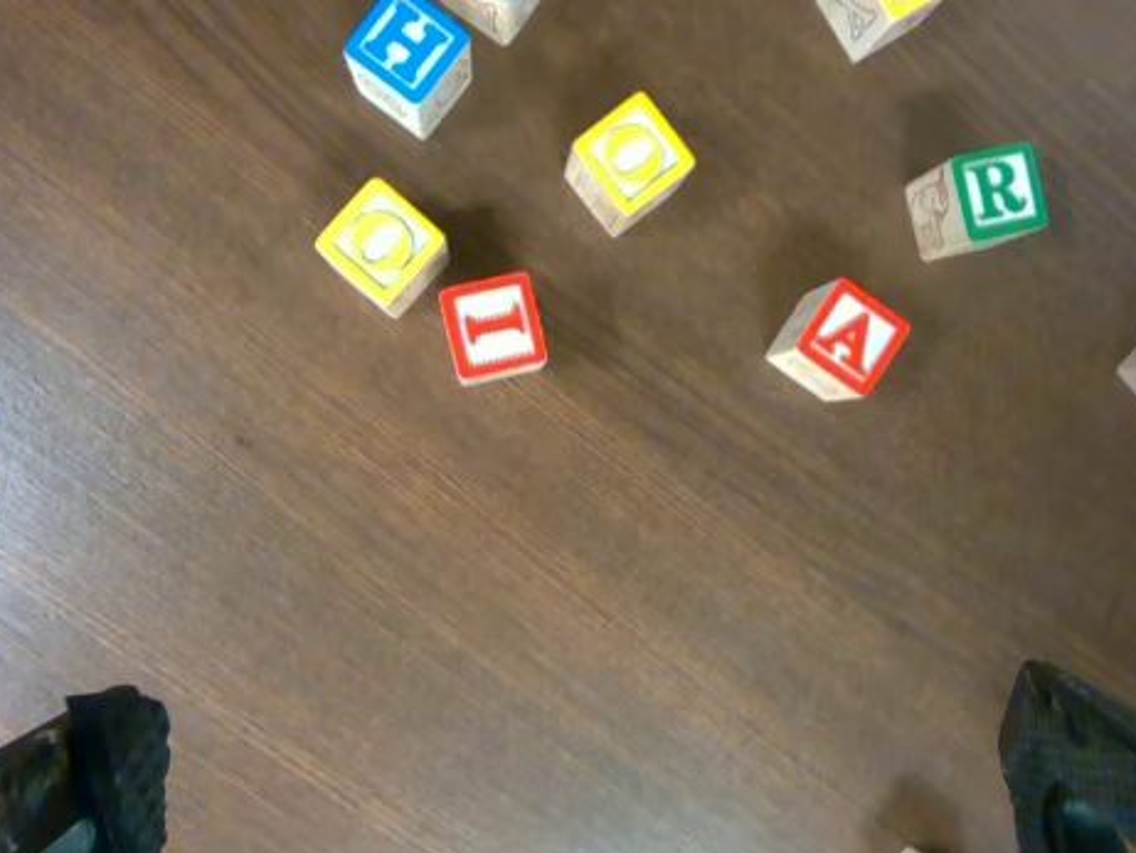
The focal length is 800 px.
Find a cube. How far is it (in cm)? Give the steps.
Pixel: (634, 161)
Opposite edges: (596, 124), (658, 204)
Apparent size = sqrt((658 - 596)^2 + (204 - 124)^2) = 101 px
Physical size: about 3.3 cm
Depth = focal length * physical size / apparent size = 800 * 3.3 / 101 = 26.1 cm
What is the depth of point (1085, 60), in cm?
30.6
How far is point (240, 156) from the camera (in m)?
0.280
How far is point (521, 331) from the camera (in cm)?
25.8
